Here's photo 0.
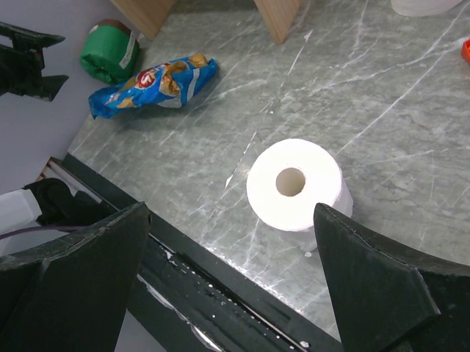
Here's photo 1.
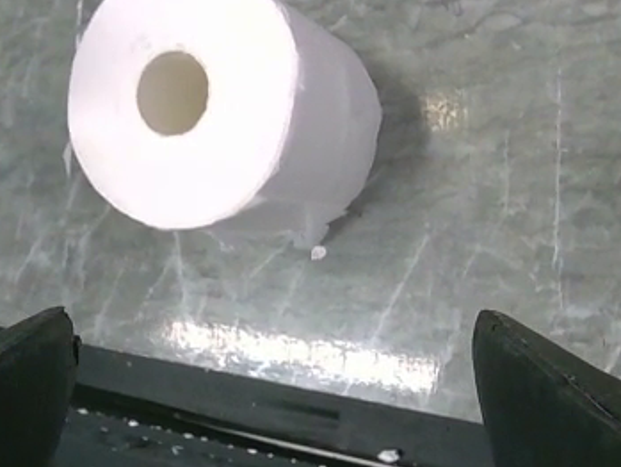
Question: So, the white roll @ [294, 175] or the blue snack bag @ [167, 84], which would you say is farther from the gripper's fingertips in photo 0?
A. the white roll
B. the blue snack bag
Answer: B. the blue snack bag

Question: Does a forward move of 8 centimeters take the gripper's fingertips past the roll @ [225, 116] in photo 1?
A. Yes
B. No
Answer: B. No

